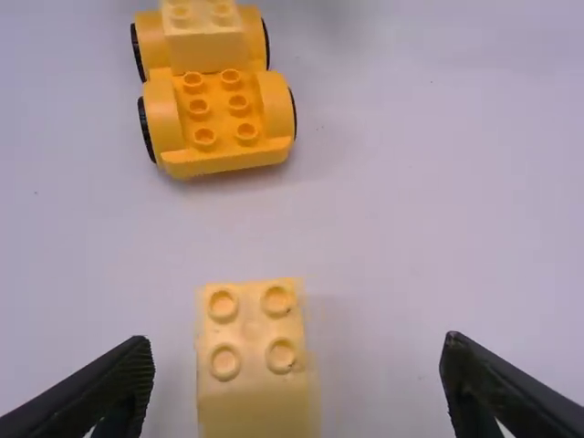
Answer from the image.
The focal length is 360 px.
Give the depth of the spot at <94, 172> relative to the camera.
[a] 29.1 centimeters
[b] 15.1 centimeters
b
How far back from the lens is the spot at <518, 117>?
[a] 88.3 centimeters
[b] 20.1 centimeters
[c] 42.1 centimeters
b
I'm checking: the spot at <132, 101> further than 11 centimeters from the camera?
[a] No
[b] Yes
b
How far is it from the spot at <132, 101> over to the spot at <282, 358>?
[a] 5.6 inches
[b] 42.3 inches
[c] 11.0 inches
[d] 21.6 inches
a
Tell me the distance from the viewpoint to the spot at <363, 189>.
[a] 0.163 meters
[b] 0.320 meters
a
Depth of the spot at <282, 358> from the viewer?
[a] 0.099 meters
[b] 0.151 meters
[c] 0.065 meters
a
